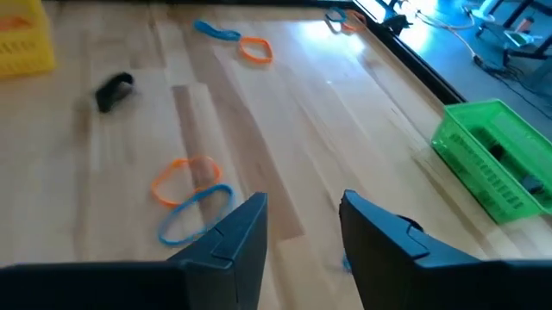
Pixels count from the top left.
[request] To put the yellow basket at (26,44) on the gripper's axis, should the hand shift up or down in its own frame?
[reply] Up.
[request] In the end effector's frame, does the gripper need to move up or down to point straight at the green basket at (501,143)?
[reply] Down.
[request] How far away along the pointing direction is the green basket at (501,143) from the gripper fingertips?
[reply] Roughly 26.5 cm.
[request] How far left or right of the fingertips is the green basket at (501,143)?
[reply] 28.9 cm to the right.
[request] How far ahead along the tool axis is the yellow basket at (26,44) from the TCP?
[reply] Roughly 21.4 cm.
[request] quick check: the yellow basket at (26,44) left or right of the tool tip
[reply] Left.
